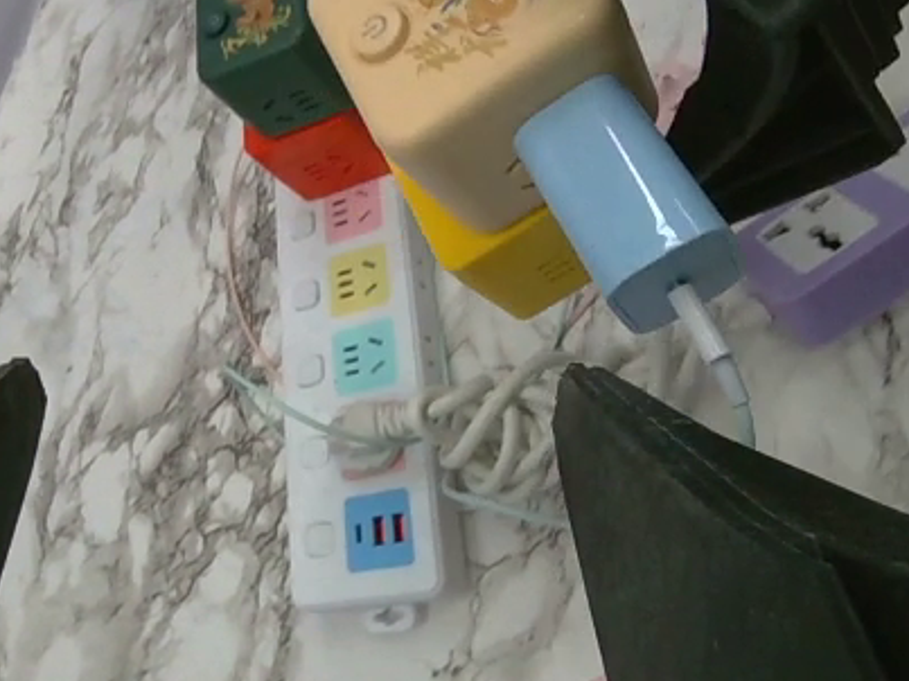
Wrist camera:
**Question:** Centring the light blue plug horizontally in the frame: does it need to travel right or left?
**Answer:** Left.

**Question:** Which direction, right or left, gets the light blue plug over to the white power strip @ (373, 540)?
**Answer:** Left.

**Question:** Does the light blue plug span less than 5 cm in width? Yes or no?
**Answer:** Yes.

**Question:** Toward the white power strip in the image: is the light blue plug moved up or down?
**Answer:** Down.

